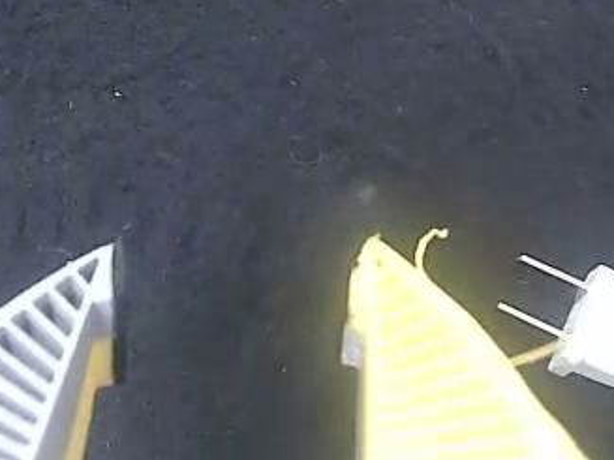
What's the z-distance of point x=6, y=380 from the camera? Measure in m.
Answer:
I'd estimate 0.097 m.
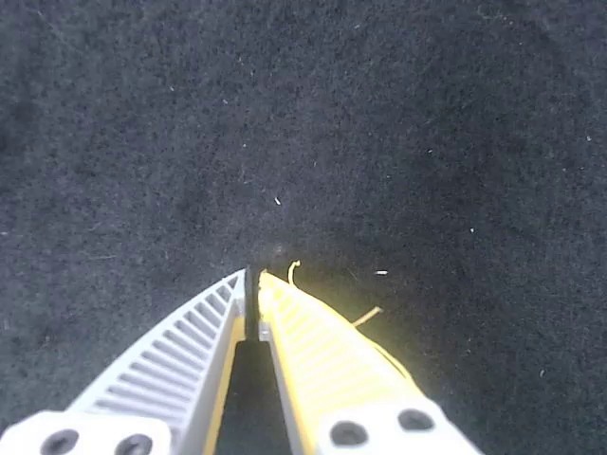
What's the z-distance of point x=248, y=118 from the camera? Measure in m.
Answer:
I'd estimate 0.128 m.
